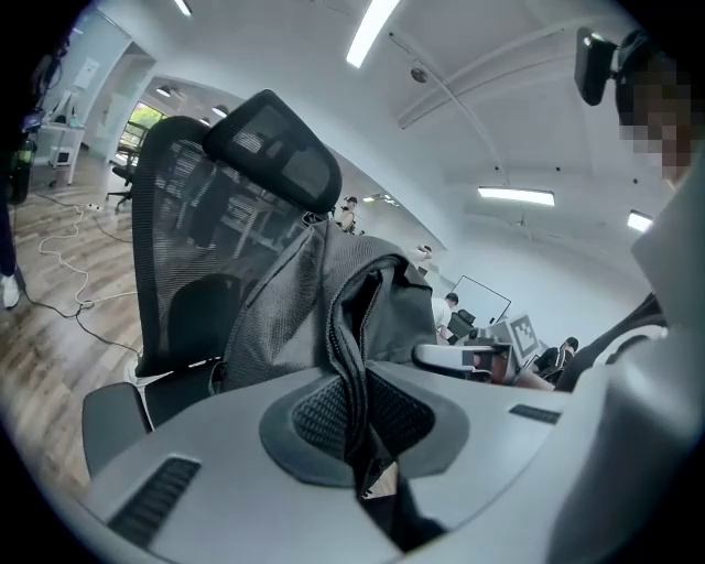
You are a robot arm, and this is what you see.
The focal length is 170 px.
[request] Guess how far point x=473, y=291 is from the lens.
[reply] Approximately 110.1 in.
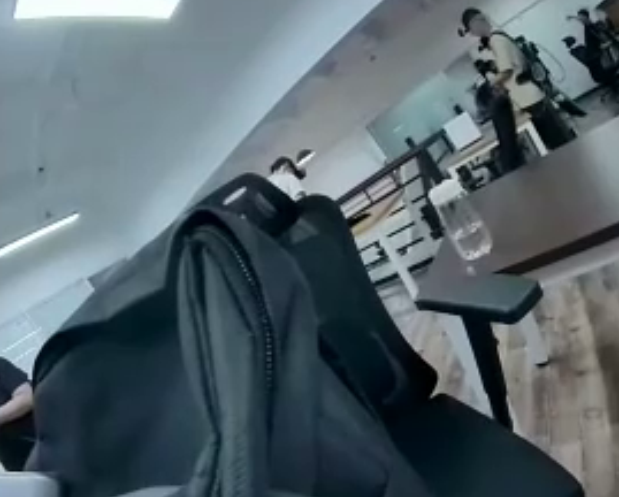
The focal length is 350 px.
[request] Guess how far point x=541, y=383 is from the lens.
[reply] Approximately 47.8 in.
